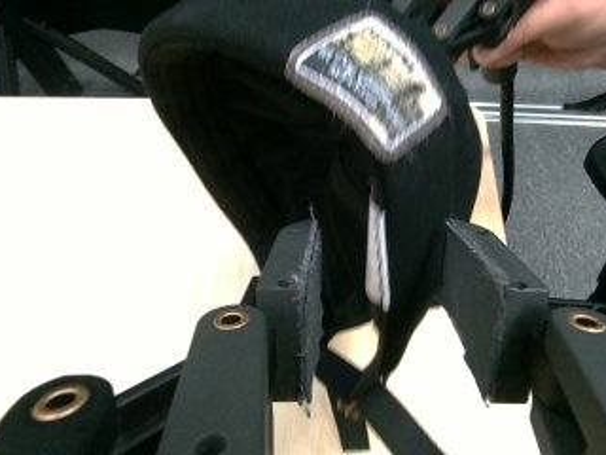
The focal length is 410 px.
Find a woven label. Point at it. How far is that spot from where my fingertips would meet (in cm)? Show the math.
Where the fingertips would meet: at (381, 255), depth ~ 11.4 cm
Woven label: at (358, 69), depth ~ 10.3 cm
Forward = object depth - fingertip depth = 10.3 - 11.4 = -1.1 cm
Right of the fingertips ~ -0.7 cm
Down from the fingertips ~ -4.7 cm
Total distance = sqrt(forward**2 + right**2 + down**2) = sqrt((-1.1)**2 + (-0.7)**2 + (-4.7)**2) = 4.9 cm
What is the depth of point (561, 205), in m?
1.114
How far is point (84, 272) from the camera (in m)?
0.322
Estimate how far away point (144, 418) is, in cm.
6.2
